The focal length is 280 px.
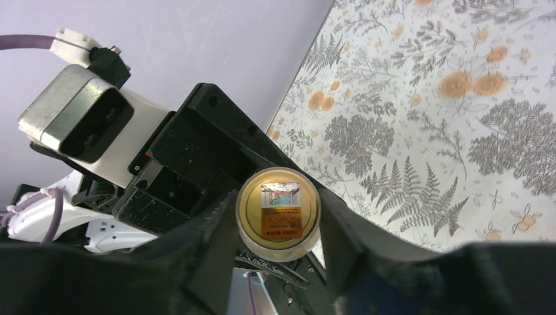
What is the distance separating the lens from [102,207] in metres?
0.285

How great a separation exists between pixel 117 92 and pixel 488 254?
16.7 cm

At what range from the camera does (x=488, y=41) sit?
0.356 m

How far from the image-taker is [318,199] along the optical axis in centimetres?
13.4

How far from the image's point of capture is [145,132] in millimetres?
184

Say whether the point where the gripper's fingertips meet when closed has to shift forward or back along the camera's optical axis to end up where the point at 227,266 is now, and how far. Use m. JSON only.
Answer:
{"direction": "back", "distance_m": 0.035}

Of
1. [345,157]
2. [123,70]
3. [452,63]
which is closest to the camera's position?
[123,70]

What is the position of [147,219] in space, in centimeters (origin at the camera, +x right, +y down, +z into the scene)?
(-7.8, 3.5, 16.7)

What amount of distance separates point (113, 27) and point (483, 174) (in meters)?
0.690

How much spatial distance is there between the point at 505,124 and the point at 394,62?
203 millimetres

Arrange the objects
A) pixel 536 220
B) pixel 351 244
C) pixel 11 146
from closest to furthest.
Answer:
pixel 351 244 → pixel 536 220 → pixel 11 146

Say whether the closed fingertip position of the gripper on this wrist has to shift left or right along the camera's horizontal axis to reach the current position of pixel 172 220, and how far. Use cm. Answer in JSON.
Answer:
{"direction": "left", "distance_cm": 6.6}

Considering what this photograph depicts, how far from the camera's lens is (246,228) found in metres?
0.131

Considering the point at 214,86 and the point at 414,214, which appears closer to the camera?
the point at 214,86

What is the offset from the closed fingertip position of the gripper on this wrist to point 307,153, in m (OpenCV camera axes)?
(0.055, -0.032, 0.433)

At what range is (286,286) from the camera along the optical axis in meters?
0.521

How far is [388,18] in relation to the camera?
50.3cm

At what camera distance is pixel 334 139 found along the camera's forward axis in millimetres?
530

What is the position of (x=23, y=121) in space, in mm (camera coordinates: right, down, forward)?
(-120, -18, 131)

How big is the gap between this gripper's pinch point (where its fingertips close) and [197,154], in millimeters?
75

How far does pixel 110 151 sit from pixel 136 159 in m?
0.015

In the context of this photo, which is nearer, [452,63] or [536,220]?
[536,220]

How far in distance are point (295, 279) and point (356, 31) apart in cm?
52.3

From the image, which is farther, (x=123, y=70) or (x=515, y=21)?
(x=515, y=21)

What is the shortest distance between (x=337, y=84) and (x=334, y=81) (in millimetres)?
13

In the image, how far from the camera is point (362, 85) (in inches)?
20.08

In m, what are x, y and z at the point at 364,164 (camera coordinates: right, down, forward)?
(0.136, 0.006, 0.462)
